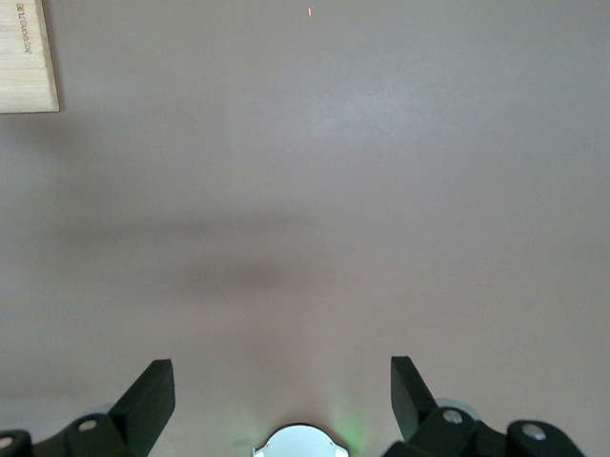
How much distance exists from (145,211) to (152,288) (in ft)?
0.468

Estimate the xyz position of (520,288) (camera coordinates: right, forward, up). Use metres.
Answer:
(0.383, 0.658, -0.104)

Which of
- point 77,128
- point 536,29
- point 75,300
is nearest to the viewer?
point 536,29

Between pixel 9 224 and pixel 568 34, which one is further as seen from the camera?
pixel 9 224

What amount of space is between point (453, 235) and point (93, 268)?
2.114 feet

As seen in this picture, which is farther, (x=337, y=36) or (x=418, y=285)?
(x=418, y=285)

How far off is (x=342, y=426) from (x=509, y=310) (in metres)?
0.388

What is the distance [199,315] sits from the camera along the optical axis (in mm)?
680

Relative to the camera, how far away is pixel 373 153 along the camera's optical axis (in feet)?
2.013

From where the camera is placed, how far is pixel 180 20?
576 millimetres

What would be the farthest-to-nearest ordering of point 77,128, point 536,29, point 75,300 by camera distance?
point 75,300
point 77,128
point 536,29

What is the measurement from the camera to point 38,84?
0.591 m

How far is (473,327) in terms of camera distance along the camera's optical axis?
67.5cm

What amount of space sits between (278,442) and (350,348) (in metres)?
0.229

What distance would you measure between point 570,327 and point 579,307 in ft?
0.135

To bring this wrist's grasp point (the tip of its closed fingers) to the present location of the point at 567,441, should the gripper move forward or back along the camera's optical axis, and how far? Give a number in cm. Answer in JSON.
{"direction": "back", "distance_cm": 7.1}

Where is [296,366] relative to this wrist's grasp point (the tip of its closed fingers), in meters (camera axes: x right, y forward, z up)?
(-0.009, 0.535, -0.199)

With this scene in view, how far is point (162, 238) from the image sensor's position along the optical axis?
65.1 cm

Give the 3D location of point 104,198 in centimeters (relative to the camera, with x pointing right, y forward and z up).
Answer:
(-35.3, 63.8, 5.5)

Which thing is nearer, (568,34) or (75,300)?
(568,34)

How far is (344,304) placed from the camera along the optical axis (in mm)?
671

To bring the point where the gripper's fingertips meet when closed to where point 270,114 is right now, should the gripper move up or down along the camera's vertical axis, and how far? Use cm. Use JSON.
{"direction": "up", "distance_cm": 24.9}

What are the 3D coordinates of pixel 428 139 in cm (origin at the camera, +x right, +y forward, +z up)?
(20.0, 60.7, 15.0)

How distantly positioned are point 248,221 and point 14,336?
50.8 centimetres

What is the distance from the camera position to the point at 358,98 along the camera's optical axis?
59.5 centimetres

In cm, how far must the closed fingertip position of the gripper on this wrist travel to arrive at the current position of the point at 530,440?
9.8

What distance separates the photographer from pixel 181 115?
60.6 cm
